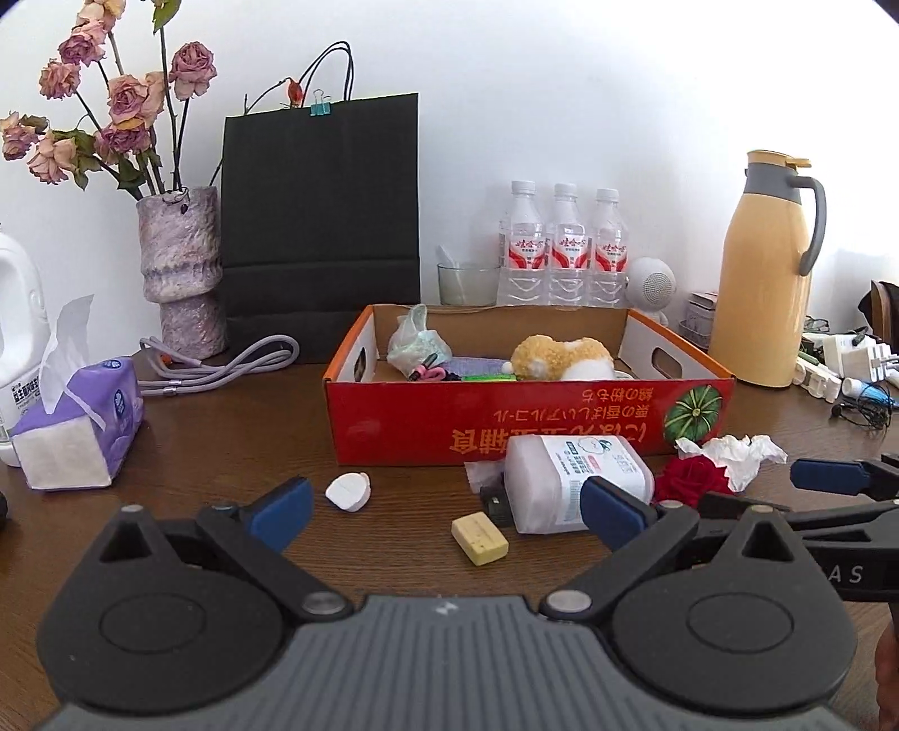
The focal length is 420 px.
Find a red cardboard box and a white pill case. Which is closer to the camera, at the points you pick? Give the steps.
Red cardboard box: pixel (506, 416), depth: about 29.2 cm
White pill case: pixel (349, 492), depth: about 26.3 cm
Compare the depths: 26.3 < 29.2
Answer: white pill case
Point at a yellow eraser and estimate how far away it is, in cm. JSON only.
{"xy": [479, 538], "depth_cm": 22.5}
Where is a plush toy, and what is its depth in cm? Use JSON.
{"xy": [562, 355], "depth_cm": 39.4}
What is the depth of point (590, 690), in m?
0.038
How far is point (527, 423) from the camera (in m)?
0.295
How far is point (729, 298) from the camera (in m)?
0.461
